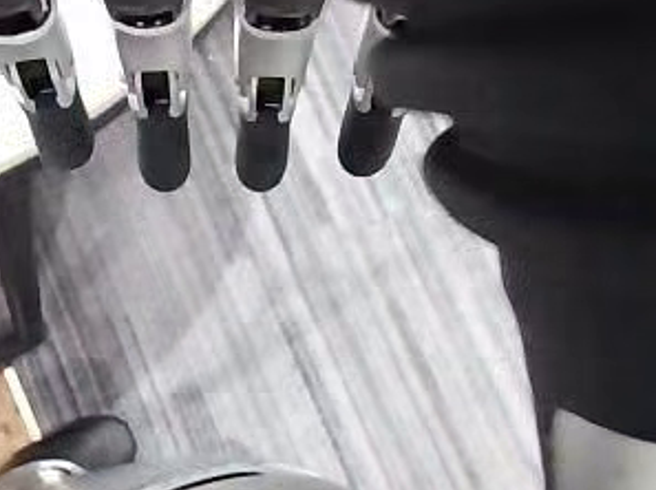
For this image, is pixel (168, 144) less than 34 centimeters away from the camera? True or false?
true

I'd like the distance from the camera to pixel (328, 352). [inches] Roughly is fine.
approximately 27 inches

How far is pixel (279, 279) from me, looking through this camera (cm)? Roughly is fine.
approximately 68 centimeters

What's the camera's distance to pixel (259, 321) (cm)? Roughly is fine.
approximately 67 centimeters

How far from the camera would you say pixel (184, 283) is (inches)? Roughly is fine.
approximately 26 inches

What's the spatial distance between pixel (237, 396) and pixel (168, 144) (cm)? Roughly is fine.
approximately 49 centimeters

